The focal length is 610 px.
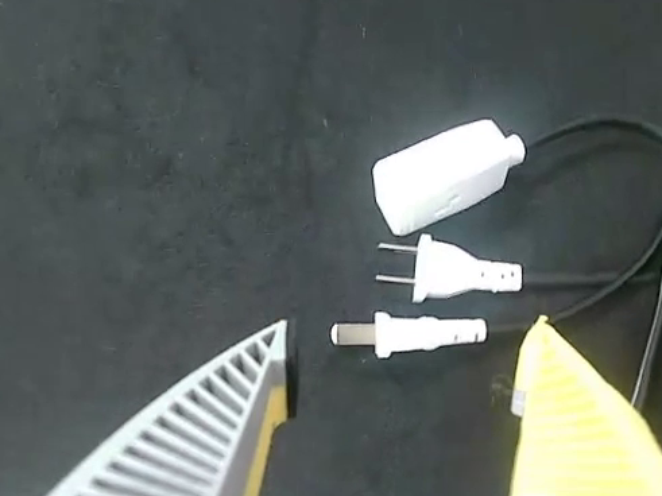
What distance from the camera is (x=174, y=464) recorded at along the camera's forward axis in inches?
3.45

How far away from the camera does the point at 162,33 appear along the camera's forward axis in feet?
0.87

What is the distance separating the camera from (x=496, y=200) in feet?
0.74

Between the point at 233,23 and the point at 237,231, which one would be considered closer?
the point at 237,231

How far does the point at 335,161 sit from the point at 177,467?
6.53 inches

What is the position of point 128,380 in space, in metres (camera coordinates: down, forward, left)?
(0.048, 0.223, 0.073)

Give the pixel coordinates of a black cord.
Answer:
[619, 121]

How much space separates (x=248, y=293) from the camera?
8.93 inches

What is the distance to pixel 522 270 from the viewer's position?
0.712 ft

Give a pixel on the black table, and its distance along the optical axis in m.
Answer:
[111,119], 0.256 m

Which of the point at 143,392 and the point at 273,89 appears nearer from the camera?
the point at 143,392

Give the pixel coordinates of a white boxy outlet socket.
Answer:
[444,175]

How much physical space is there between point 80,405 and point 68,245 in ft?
0.20

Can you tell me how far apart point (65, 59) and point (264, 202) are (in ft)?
0.38

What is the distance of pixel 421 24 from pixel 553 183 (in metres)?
0.09

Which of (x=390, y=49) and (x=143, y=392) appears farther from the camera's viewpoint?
(x=390, y=49)

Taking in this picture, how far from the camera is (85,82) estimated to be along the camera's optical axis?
26.3 centimetres

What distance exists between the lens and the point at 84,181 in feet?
0.82

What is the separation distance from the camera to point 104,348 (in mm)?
228

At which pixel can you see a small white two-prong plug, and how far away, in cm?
(411, 336), 20.3 cm

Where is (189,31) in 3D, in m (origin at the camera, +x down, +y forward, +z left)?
(-0.094, 0.265, 0.062)
